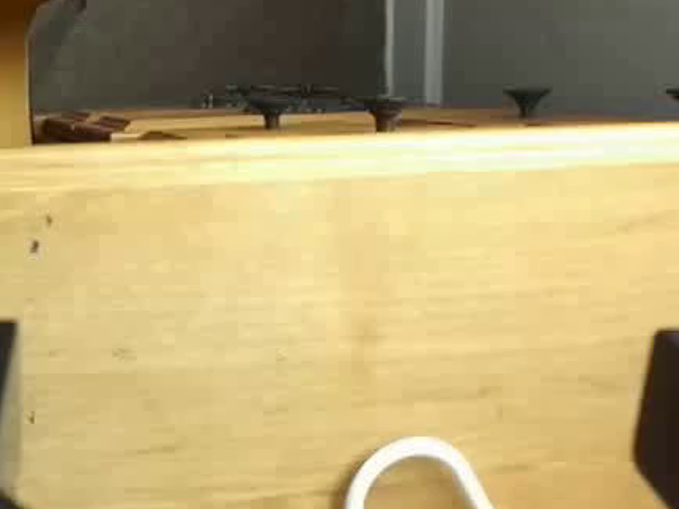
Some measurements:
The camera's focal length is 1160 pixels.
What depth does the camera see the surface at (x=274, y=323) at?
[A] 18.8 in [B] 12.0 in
A
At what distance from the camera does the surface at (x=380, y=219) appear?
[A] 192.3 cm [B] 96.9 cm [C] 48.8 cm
C
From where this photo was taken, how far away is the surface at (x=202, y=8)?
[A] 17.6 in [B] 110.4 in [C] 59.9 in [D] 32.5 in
C
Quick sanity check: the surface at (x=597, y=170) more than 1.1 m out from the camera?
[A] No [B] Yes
A
